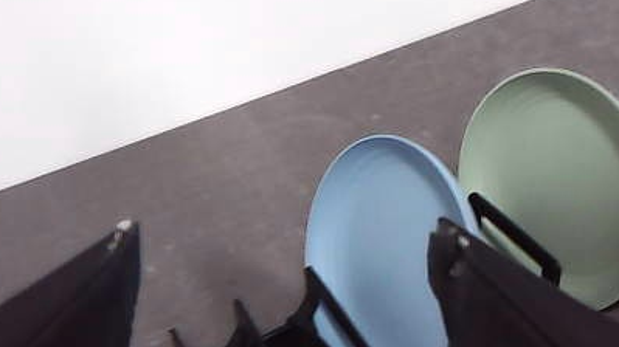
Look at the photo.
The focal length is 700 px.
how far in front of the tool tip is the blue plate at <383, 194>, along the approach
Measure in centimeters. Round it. Something like 39 centimeters.
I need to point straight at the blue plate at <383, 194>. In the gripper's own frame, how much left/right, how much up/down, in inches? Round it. Go 3 inches right and 8 inches down.
